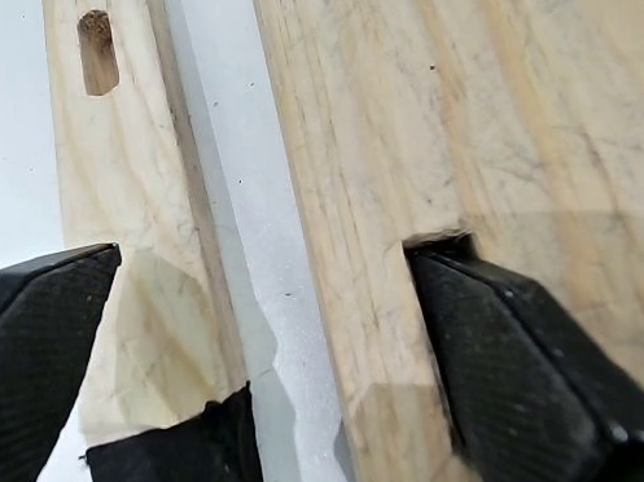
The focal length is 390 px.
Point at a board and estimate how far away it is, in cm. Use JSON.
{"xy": [166, 356], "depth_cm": 9.8}
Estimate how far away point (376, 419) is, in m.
0.080
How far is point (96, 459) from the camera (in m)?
0.095
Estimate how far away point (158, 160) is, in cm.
11.1
